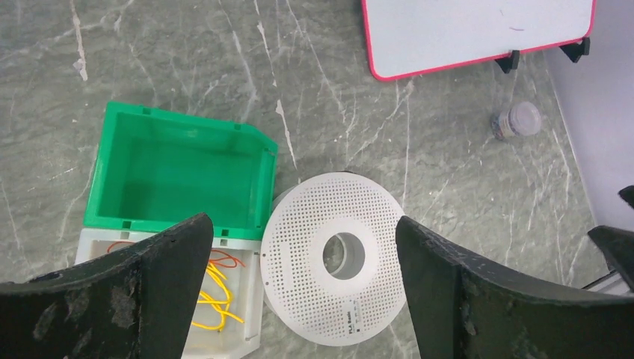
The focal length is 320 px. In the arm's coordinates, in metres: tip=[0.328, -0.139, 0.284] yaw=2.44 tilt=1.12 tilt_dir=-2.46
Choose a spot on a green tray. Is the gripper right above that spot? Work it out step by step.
Green tray: at (183, 164)
Going straight down, the gripper lands at: (242, 234)
Gap right in the picture ≈ -0.066 m
Gap up in the picture ≈ 0.084 m
Picture right, in the arm's axes = (cos(yaw), sin(yaw)) = (cos(2.44), sin(2.44)) = (-0.764, 0.645)
Picture up, in the arm's axes = (-sin(yaw), cos(yaw)) = (-0.645, -0.764)
Move = gap right × picture right + gap up × picture up = -0.066 × (-0.764, 0.645) + 0.084 × (-0.645, -0.764) = (-0.004, -0.107) m
Goal = tip + move = (0.328, -0.139) + (-0.004, -0.107) = (0.324, -0.246) m
Length of the move = √((-0.004)² + (-0.107)²) = 0.107 m
Lined up (within 0.02 m)? 0.107 ≥ 0.02, so no
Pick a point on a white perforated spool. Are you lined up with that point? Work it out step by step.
White perforated spool: at (337, 310)
Going straight down, the gripper lands at: (242, 234)
Gap right in the picture ≈ 0.112 m
Gap up in the picture ≈ -0.083 m
Picture right, in the arm's axes = (cos(yaw), sin(yaw)) = (cos(2.44), sin(2.44)) = (-0.764, 0.645)
Picture up, in the arm's axes = (-sin(yaw), cos(yaw)) = (-0.645, -0.764)
Move = gap right × picture right + gap up × picture up = 0.112 × (-0.764, 0.645) + (-0.083) × (-0.645, -0.764) = (-0.032, 0.136) m
Goal = tip + move = (0.328, -0.139) + (-0.032, 0.136) = (0.296, -0.003) m
Length of the move = √((-0.032)² + 0.136²) = 0.140 m
Lined up (within 0.02 m)? 0.140 ≥ 0.02, so no
